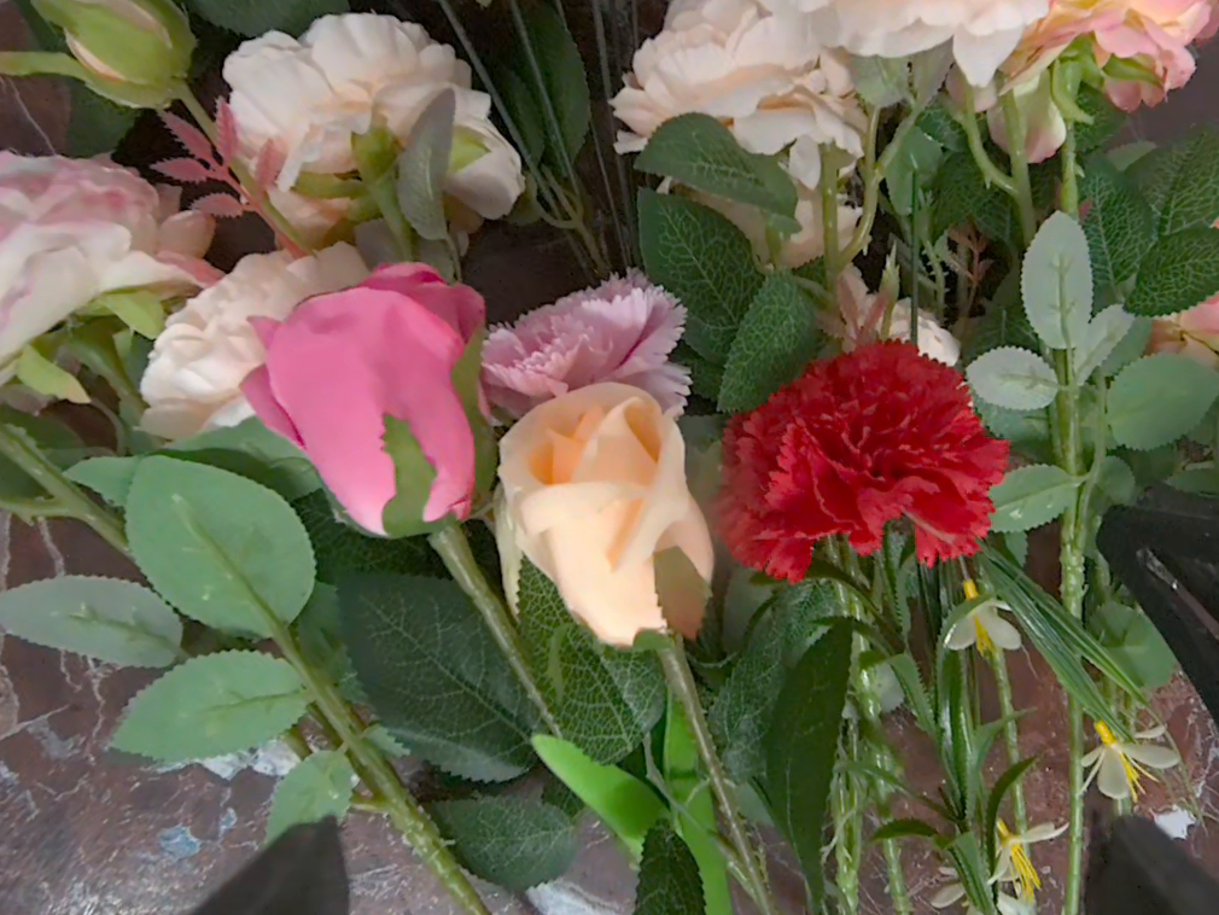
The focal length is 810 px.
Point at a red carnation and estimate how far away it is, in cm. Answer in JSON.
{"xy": [870, 446], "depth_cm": 19.4}
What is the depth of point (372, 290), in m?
0.18
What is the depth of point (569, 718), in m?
0.20
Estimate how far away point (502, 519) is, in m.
0.20
